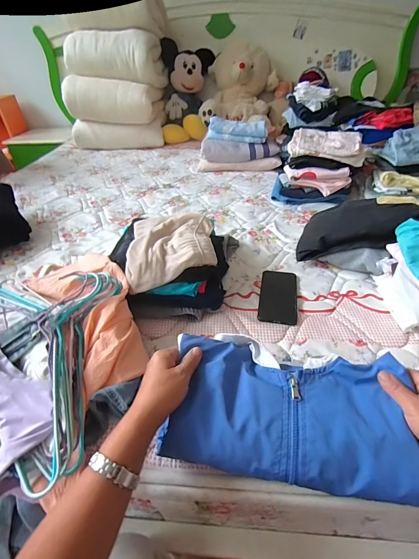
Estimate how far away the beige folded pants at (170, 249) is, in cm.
64.2
